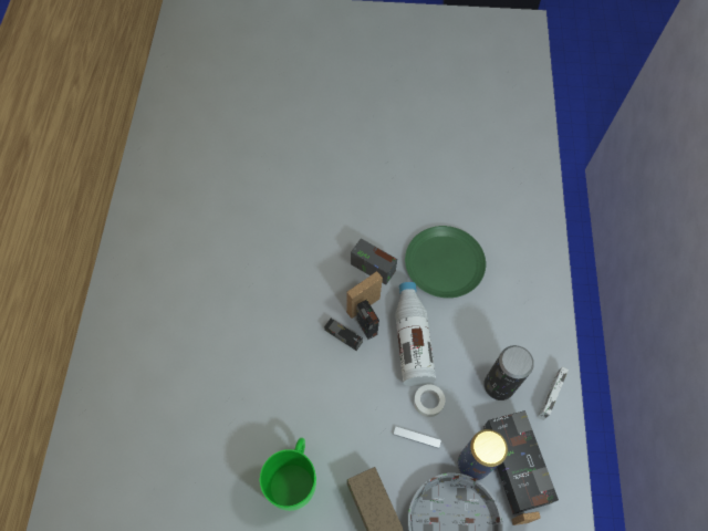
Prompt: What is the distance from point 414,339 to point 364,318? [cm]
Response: 9

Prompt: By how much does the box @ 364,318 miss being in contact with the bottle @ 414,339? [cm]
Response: 3

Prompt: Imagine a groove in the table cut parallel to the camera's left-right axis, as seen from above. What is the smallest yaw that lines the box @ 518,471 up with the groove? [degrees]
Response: 75

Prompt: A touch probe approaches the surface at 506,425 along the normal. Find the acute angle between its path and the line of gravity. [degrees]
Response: 0

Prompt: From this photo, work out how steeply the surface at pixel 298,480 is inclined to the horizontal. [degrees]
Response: 0

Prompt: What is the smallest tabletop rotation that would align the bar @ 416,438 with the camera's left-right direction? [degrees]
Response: 17

